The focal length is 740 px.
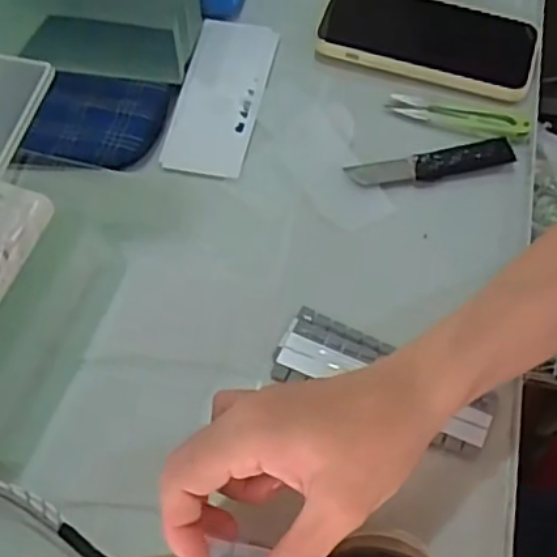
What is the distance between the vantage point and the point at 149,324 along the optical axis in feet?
1.46

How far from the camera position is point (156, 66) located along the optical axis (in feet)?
1.81

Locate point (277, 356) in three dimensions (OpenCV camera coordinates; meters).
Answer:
(0.001, 0.047, 0.434)

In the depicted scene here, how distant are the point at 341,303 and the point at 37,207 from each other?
0.18m

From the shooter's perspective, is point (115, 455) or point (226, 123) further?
point (226, 123)

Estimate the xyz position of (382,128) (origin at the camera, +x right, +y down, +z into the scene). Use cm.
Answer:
(7.5, -10.5, 53.5)

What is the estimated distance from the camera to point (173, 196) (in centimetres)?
49.9

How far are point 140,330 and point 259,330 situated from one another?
6.9 cm

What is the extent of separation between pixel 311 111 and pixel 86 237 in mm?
188

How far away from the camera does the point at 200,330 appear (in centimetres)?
44.3

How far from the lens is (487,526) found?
1.232 feet

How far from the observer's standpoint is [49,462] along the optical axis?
0.40 metres

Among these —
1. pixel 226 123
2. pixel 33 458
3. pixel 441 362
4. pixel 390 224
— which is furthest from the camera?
pixel 226 123

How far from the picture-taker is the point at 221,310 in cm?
45.0

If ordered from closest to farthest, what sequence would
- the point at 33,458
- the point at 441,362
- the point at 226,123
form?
the point at 441,362, the point at 33,458, the point at 226,123

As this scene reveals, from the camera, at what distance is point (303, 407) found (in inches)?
12.42

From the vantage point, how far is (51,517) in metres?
0.37

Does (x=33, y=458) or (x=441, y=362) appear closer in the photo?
(x=441, y=362)

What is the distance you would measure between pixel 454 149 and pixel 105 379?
27.9 centimetres

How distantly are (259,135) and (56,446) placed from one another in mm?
253

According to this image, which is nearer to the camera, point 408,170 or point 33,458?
point 33,458

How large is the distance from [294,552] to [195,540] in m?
0.04

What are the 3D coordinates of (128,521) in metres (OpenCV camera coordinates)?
(-0.077, 0.127, 0.384)
